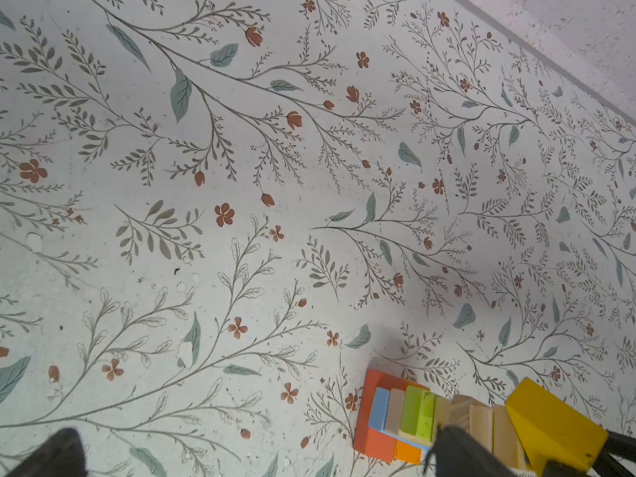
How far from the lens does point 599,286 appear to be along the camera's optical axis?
54.1cm

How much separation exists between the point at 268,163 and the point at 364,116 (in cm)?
11.8

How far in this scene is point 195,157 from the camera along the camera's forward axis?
10.67 inches

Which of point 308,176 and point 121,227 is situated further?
point 308,176

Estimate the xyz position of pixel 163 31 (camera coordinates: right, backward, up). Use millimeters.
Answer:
(-120, -272, 149)

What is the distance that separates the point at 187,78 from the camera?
277 mm

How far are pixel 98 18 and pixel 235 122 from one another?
0.385 feet

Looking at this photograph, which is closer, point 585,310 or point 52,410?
point 52,410

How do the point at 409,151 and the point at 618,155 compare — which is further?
the point at 618,155

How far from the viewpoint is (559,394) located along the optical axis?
46.0 centimetres

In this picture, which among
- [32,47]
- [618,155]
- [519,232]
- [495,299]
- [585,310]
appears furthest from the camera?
[618,155]

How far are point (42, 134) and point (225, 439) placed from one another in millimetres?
227

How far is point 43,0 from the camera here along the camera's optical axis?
22.9 cm

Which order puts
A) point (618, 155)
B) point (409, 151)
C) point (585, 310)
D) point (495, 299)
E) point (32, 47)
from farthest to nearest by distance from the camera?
1. point (618, 155)
2. point (585, 310)
3. point (495, 299)
4. point (409, 151)
5. point (32, 47)

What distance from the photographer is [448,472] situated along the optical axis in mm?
95

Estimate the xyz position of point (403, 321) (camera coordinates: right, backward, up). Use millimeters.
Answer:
(74, -355, -71)

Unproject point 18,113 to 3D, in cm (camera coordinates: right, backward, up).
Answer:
(-19.1, -21.2, 7.5)

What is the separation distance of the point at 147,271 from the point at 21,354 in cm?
8.4

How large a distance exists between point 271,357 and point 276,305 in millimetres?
36

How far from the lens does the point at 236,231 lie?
0.280 metres

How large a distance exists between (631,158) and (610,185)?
3.59 inches

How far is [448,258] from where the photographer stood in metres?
0.400

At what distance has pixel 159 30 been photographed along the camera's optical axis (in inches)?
10.66
